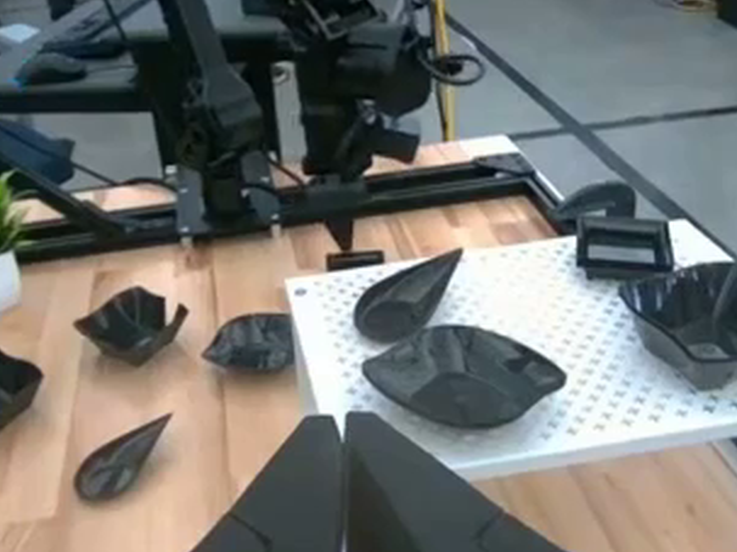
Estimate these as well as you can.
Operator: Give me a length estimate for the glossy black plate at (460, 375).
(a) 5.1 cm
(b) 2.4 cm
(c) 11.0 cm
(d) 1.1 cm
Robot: c
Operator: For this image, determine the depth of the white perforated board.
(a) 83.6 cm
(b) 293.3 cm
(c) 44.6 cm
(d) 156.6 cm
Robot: c
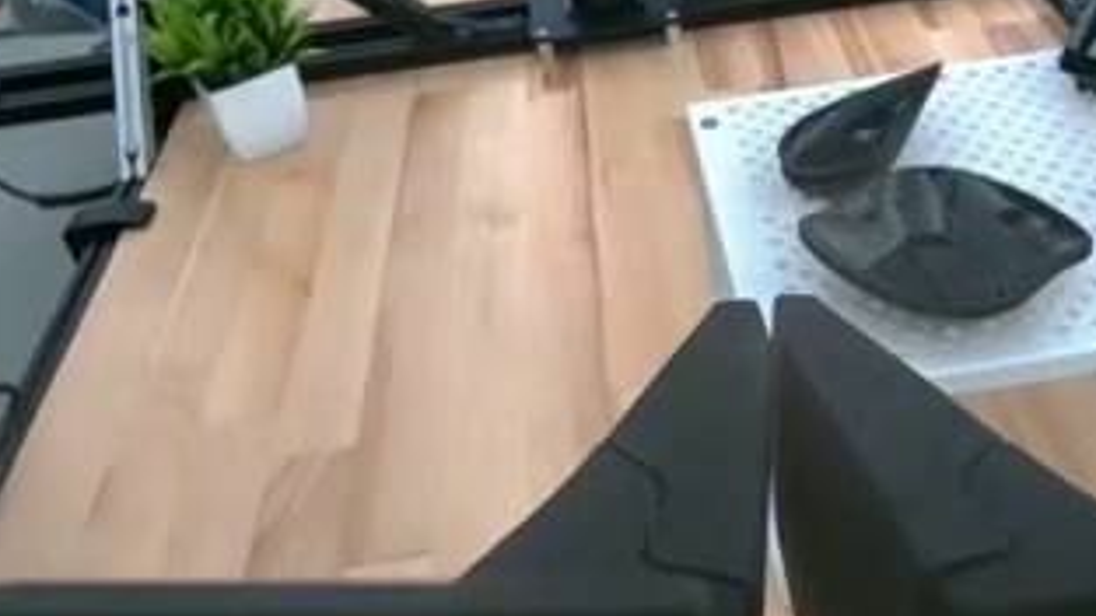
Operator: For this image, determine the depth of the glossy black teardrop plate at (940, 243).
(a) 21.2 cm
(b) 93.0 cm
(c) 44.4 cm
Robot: c
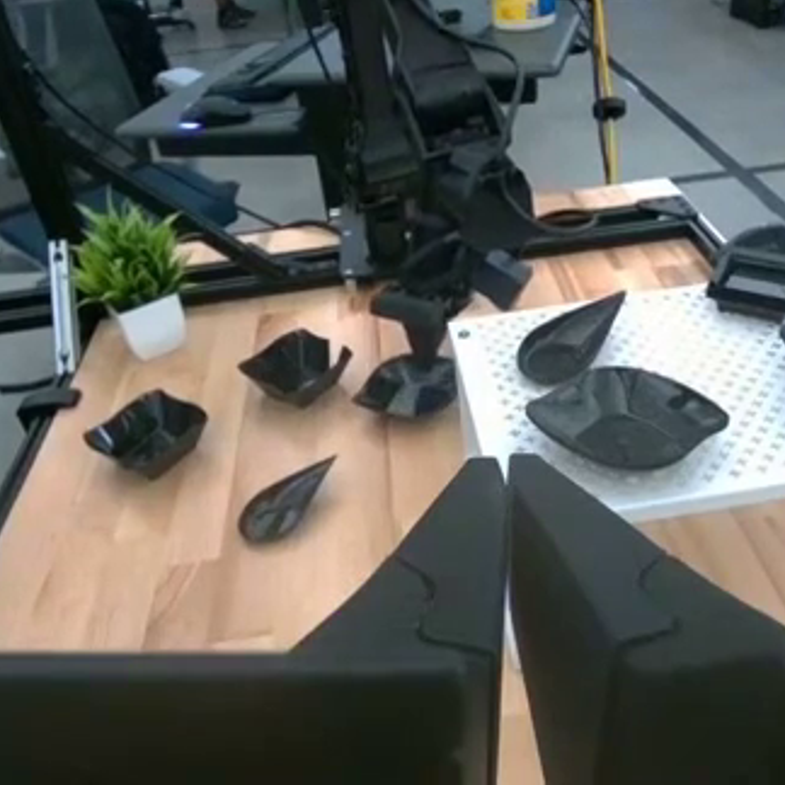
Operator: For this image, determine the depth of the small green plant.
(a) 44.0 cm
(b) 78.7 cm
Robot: b
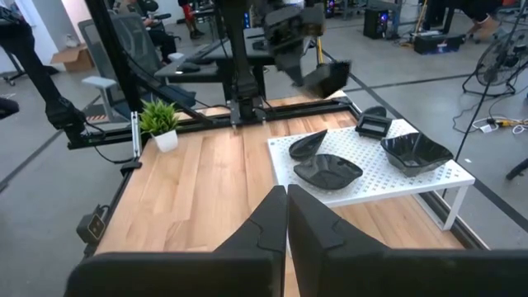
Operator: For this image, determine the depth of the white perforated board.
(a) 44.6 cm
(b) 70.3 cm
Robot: a
